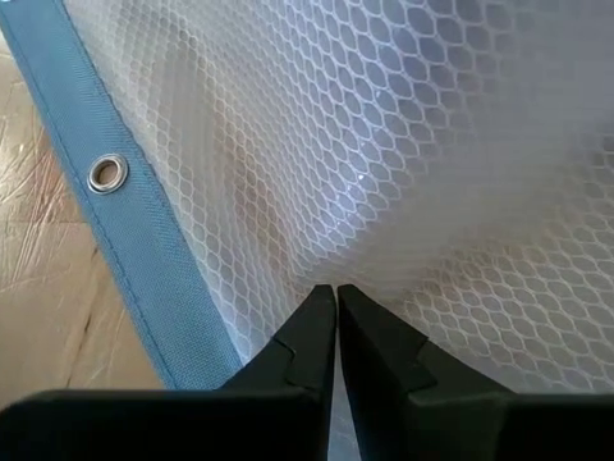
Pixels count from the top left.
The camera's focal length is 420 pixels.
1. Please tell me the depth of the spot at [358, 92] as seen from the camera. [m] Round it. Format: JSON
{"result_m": 0.11}
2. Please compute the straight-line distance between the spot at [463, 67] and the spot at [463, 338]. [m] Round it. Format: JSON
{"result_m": 0.07}
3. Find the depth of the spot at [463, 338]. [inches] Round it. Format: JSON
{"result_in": 4}
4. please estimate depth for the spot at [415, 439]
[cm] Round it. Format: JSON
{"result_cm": 6}
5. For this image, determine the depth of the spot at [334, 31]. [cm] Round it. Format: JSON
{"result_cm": 11}
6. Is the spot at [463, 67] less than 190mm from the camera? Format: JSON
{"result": true}
